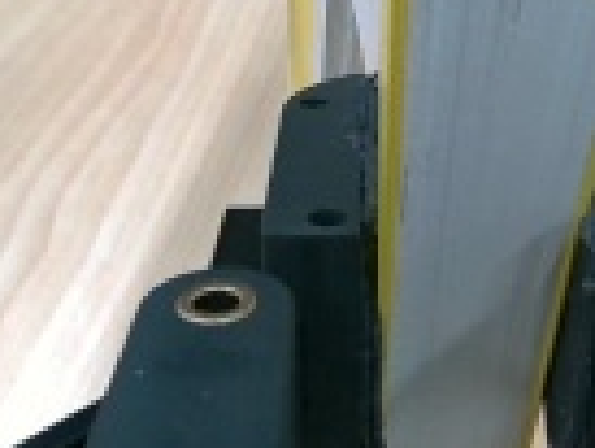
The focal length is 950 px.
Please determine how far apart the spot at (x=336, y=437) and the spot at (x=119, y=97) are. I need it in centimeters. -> Roughly 31.3 centimeters
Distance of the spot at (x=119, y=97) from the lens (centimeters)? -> Roughly 38.6 centimeters
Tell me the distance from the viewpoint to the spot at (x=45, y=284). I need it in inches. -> Roughly 12.3 inches
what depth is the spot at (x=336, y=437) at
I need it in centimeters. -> Roughly 9.0 centimeters
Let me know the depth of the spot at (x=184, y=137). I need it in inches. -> Roughly 14.3 inches
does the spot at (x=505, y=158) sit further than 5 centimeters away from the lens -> Yes
